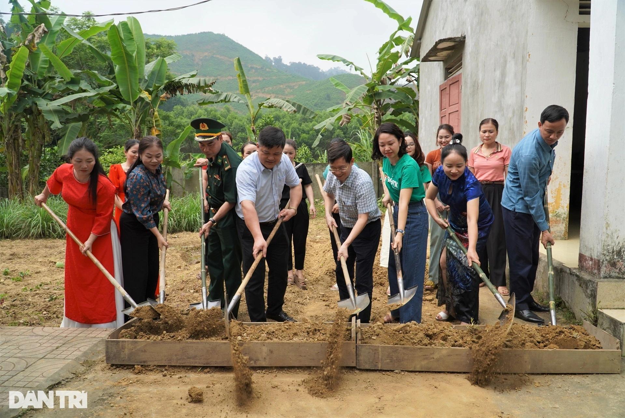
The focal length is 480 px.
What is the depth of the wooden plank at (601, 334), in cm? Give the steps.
Edges: (582, 325), (620, 348)
True span ≈ 30.8 cm
Span in the image = √((620 − 582)² + (348 − 325)²) = 44 px
Distance from the camera = focal length × true span ÷ span in the image = 480 × 30.8 ÷ 44 = 336.0 cm
